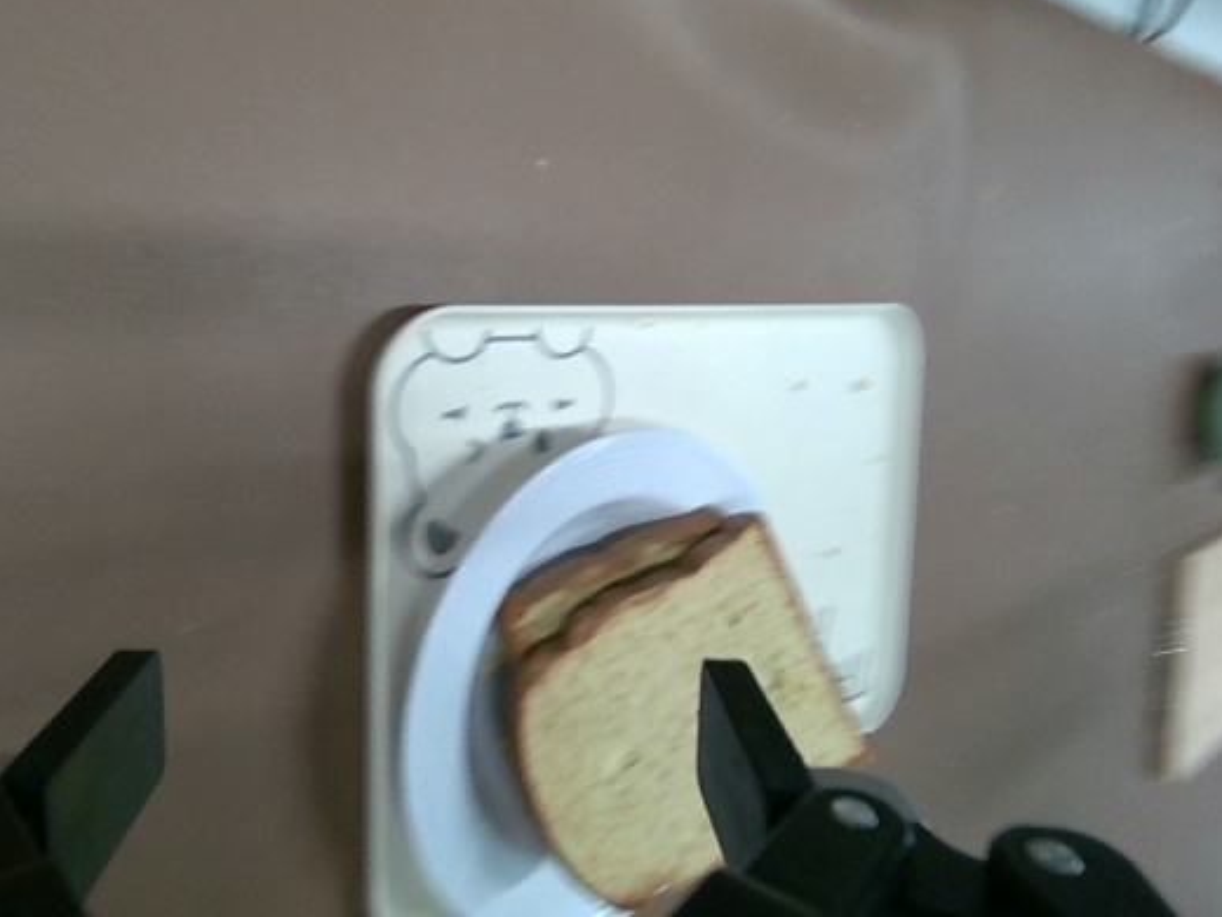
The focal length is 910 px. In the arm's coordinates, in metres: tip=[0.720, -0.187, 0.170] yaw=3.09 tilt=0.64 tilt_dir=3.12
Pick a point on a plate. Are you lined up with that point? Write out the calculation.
Plate: pixel (487, 864)
Spot straight below the gripper: (152, 526)
Offset right in the image ≈ 0.114 m
Offset up in the image ≈ -0.149 m
Image right, in the arm's axes = (cos(yaw), sin(yaw)) = (cos(3.09), sin(3.09)) = (-0.999, 0.052)
Image up, in the arm's axes = (-sin(yaw), cos(yaw)) = (-0.052, -0.999)
Move = offset right × image right + offset up × image up = 0.114 × (-0.999, 0.052) + (-0.149) × (-0.052, -0.999) = (-0.106, 0.155) m
Goal = tip + move = (0.720, -0.187) + (-0.106, 0.155) = (0.614, -0.032) m
Distance to move = √((-0.106)² + 0.155²) = 0.188 m
Lined up (within 0.02 m)? 0.188 ≥ 0.02, so no
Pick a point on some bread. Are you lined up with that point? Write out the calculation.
Bread: pixel (539, 605)
Spot straight below the gripper: (152, 526)
Offset right in the image ≈ 0.140 m
Offset up in the image ≈ -0.050 m
Image right, in the arm's axes = (cos(yaw), sin(yaw)) = (cos(3.09), sin(3.09)) = (-0.999, 0.052)
Image up, in the arm's axes = (-sin(yaw), cos(yaw)) = (-0.052, -0.999)
Move = offset right × image right + offset up × image up = 0.140 × (-0.999, 0.052) + (-0.050) × (-0.052, -0.999) = (-0.137, 0.057) m
Goal = tip + move = (0.720, -0.187) + (-0.137, 0.057) = (0.583, -0.130) m
Distance to move = √((-0.137)² + 0.057²) = 0.148 m
Lined up (within 0.02 m)? 0.148 ≥ 0.02, so no
